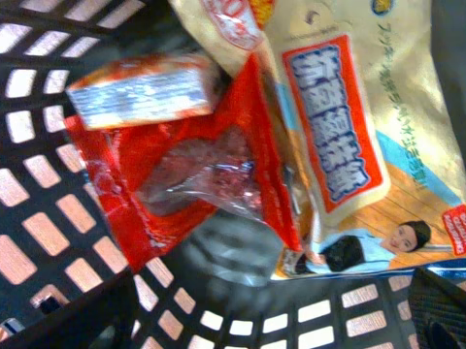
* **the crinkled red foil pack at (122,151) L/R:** left
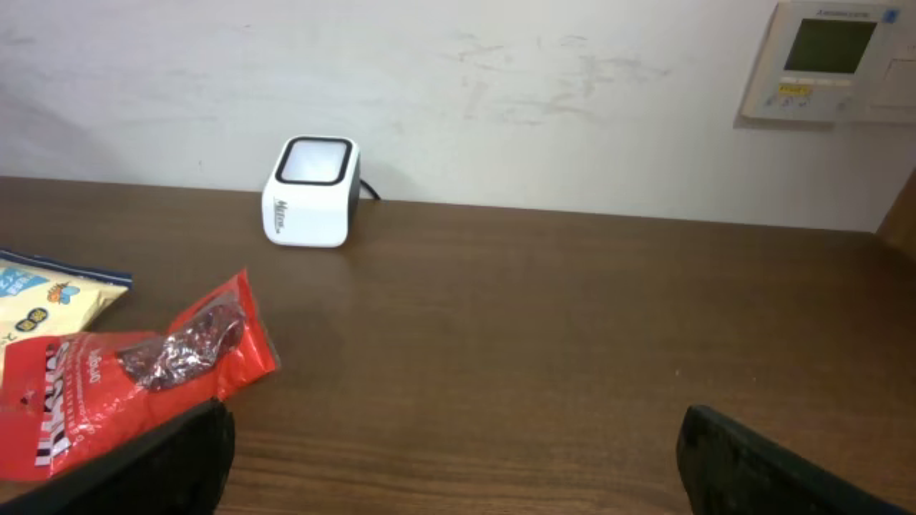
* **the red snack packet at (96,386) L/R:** left
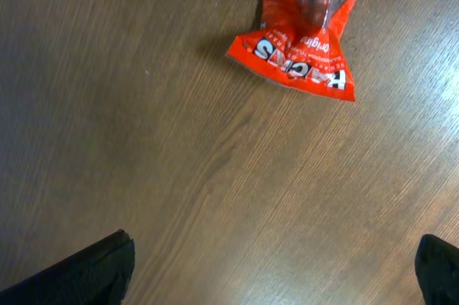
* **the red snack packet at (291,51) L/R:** right
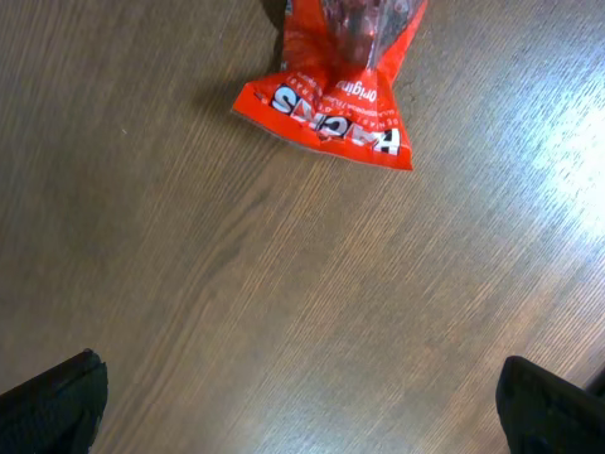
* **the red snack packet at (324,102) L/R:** right
